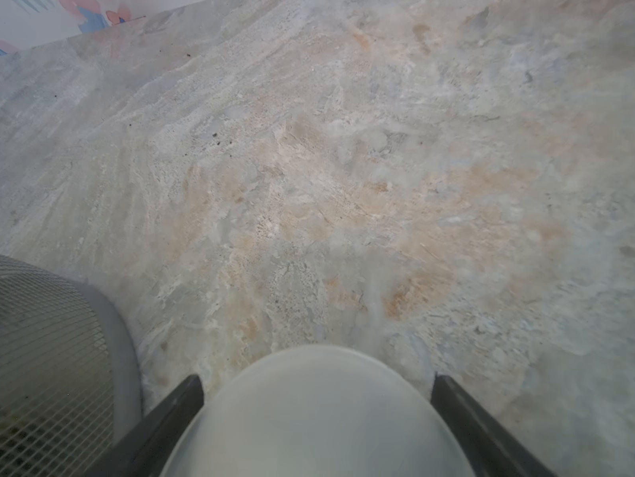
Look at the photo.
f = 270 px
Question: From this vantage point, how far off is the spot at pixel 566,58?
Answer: Estimated at 15.3cm.

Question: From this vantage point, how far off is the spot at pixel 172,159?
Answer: Estimated at 21.9cm.

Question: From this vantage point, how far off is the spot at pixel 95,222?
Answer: Estimated at 21.7cm.

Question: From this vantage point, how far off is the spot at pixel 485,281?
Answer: Estimated at 12.4cm.

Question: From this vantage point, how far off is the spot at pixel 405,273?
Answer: Estimated at 13.5cm.

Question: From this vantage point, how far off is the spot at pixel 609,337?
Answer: Estimated at 10.4cm.

